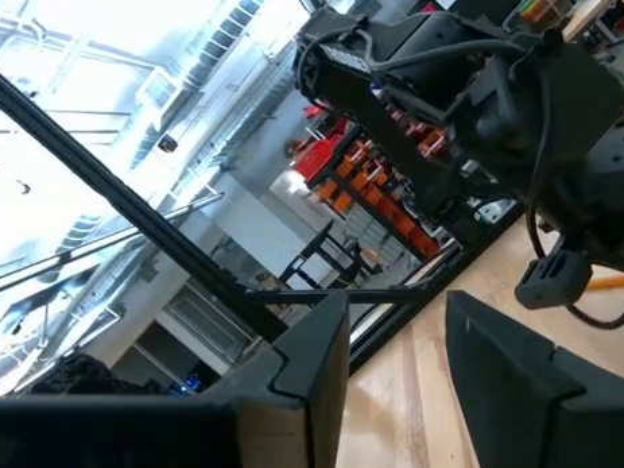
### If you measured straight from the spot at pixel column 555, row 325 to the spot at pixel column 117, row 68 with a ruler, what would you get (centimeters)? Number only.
413.4

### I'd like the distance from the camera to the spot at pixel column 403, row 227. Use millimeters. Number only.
2642

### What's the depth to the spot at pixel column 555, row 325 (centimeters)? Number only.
39.6

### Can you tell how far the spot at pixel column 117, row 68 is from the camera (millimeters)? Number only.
3786

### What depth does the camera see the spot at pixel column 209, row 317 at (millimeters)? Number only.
4593

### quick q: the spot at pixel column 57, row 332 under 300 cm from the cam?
No.

